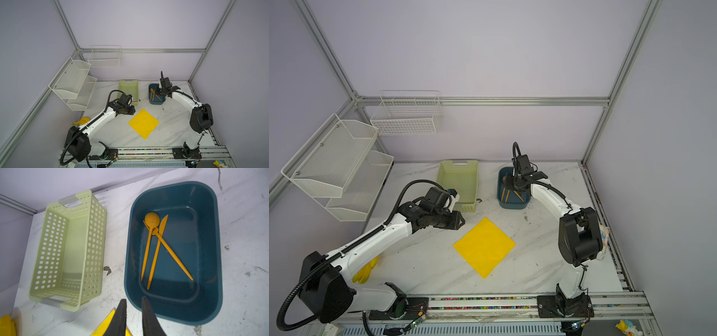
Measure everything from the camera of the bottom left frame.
Q: Does the hand's line of travel pass the knife at x=157, y=249 at a distance of 3.1 cm or less? Reply YES or NO.
A: NO.
Q: sideways + vertical offset from gripper axis to the spoon at x=152, y=218
(Unit: centimeters)
A: Right 5.4 cm; up 4.3 cm.
Q: Up or down, in the image from the gripper's camera, to point the fingers at the blue tub at x=218, y=255?
A: Up.
Q: Along the gripper's pointing direction, would the spoon at x=152, y=218 lie beyond a 30 cm advance? Reply YES or NO.
A: NO.
Q: How much approach distance remains between the fingertips and the blue tub at x=218, y=255, in centimeters?
A: 6.6 cm.
Q: would 8 cm of forward travel leave the gripper short of the knife at x=157, y=249
Reply YES or NO.
A: YES.
Q: whats the distance gripper tips -> the empty green basket at x=67, y=250
(Unit: centimeters)
A: 38.2 cm.
Q: How much farther forward along the gripper's pointing direction is the fork at x=172, y=252 than the fingertips, in centimeters?
A: 13.6 cm.
